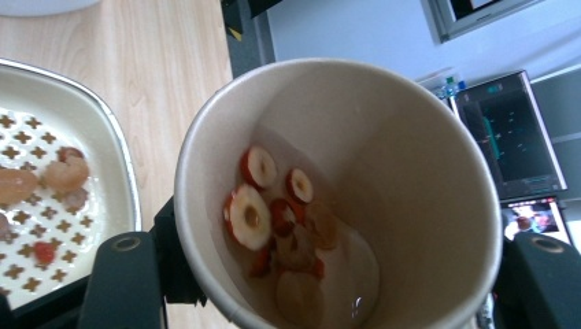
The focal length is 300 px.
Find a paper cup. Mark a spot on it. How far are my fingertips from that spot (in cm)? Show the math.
Where the fingertips would meet: pixel (313, 181), depth ≈ 11.2 cm
Paper cup: pixel (410, 170), depth ≈ 9.5 cm
Ahead = object depth - fingertip depth = 9.5 - 11.2 = -1.7 cm
Right of the fingertips ≈ 3.0 cm
Down from the fingertips ≈ -0.5 cm
Total distance = √(ahead² + right² + down²) = √((-1.7)² + 3.0² + (-0.5)²) = 3.5 cm
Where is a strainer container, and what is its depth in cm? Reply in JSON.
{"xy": [81, 137], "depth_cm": 19.5}
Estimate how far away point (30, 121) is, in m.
0.179
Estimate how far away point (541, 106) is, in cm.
160.2
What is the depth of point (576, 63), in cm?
148.0
